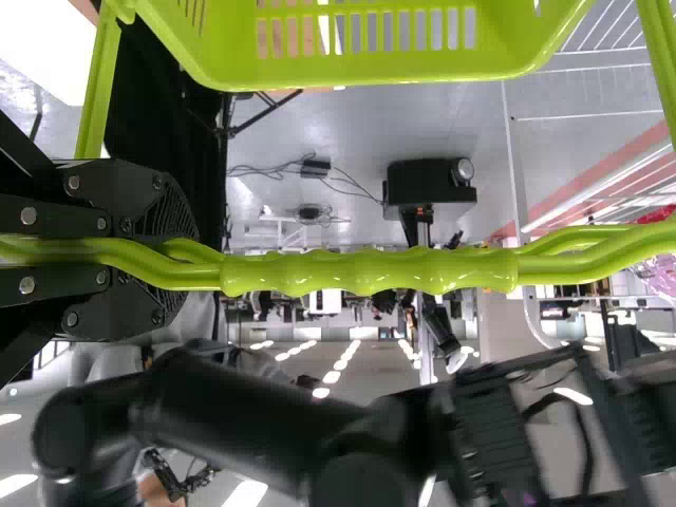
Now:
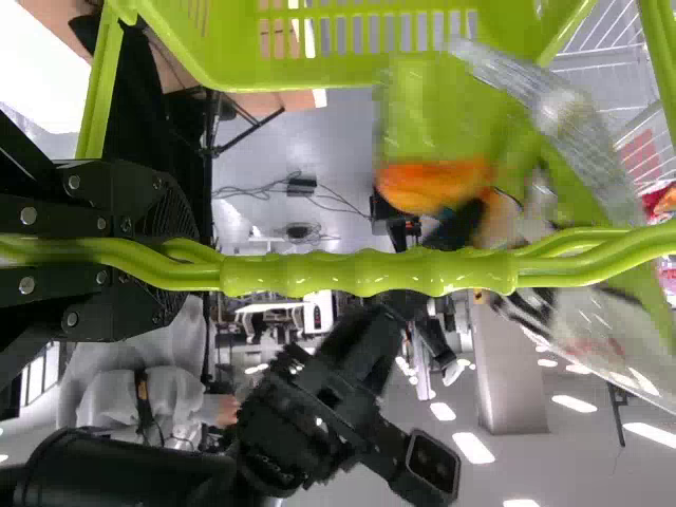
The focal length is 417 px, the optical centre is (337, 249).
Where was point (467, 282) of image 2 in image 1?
moved
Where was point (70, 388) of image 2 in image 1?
[79, 360]
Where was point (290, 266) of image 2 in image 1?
moved
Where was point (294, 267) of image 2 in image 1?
moved
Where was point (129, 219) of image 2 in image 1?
on the gripper
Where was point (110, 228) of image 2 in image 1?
on the gripper
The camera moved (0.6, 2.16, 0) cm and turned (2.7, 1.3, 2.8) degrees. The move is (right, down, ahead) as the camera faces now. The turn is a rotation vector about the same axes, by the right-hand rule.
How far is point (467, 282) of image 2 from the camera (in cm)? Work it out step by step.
Match in image 1: it moved, so can't triangulate
Depth ≈ 13.2 cm
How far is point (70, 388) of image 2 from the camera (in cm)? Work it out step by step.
Match in image 1: (79, 360)
Lens distortion: small
Corrected for the turn = (79, 360) rotated by (-2.7, -1.3, -2.8) degrees = (68, 396)
Shift in y = 396 − 388 = 8 px, too small to triangulate
Depth ≈ 123.5 cm
